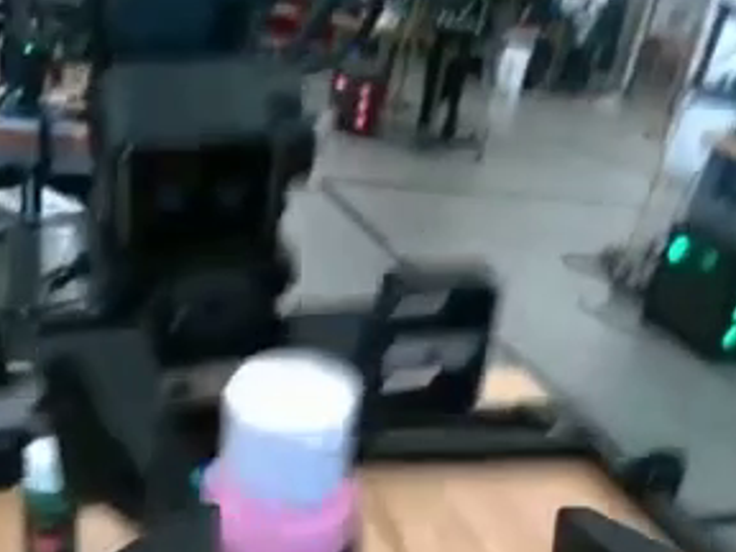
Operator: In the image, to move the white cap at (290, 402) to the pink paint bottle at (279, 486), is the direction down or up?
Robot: down
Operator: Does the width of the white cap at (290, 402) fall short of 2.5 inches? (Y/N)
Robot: Y.
